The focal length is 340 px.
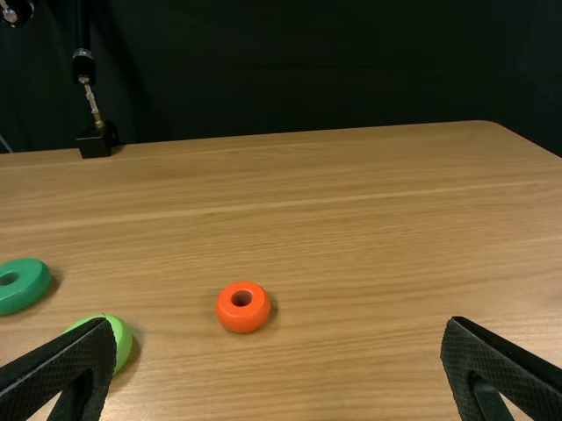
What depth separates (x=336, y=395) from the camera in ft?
0.738

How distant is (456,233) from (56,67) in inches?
26.36

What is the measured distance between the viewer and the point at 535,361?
0.214 feet

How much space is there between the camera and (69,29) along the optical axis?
55.6cm

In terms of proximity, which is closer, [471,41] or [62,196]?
[62,196]

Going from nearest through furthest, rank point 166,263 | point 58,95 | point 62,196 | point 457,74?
1. point 166,263
2. point 62,196
3. point 58,95
4. point 457,74

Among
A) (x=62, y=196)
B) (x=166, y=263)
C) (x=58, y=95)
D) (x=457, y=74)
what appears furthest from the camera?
(x=457, y=74)

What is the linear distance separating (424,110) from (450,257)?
0.460 m

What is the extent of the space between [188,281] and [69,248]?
0.491 feet

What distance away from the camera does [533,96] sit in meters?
0.696

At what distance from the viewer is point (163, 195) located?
447 millimetres

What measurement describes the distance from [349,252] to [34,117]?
62.4 cm

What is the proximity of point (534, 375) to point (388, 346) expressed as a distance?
0.685 feet

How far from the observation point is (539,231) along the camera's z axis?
1.189ft

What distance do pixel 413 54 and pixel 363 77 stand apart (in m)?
0.098

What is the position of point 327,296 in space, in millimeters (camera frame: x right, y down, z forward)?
(45, 74, 296)

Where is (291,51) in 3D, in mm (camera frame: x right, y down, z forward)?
(29, -292, 615)

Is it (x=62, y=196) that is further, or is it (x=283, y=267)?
(x=62, y=196)

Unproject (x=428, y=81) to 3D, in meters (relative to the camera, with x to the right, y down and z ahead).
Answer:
(0.301, -0.257, 0.663)

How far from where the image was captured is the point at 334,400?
222mm

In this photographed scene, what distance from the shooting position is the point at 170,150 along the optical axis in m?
0.564

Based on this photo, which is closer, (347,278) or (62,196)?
(347,278)

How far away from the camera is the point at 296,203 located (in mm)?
422
